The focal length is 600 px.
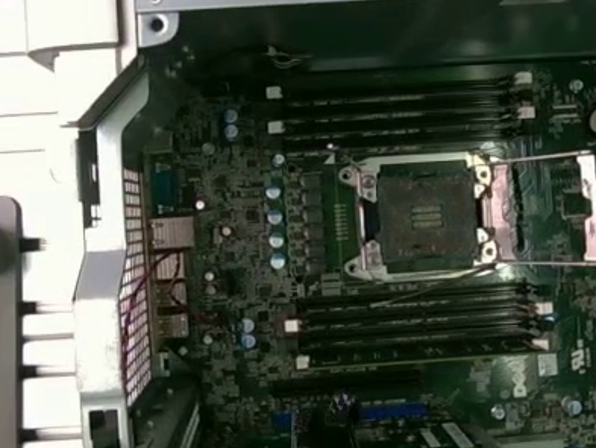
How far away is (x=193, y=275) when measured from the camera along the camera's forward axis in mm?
359

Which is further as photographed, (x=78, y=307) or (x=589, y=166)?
(x=589, y=166)

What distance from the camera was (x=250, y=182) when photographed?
36.2 centimetres

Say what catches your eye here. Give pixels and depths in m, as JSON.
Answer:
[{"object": "socket", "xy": [428, 219], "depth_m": 0.365}]

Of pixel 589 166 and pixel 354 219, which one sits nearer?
pixel 589 166

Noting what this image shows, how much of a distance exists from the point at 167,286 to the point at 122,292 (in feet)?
0.414

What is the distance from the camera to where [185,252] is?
0.346 m

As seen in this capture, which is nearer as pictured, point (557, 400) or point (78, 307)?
point (78, 307)

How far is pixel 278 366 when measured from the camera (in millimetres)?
364

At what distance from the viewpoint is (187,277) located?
0.355 m

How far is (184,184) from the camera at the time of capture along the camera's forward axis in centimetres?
36.1

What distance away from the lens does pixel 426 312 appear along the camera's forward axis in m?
0.366

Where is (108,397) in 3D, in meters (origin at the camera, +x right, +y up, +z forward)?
(-0.066, -0.060, 0.211)

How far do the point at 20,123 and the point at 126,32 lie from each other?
199mm

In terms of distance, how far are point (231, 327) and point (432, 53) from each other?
0.198 m

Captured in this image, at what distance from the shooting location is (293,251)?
0.363 metres

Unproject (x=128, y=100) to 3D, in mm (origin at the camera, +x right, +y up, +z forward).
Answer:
(-65, 47, 226)

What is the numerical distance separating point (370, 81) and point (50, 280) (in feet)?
0.771
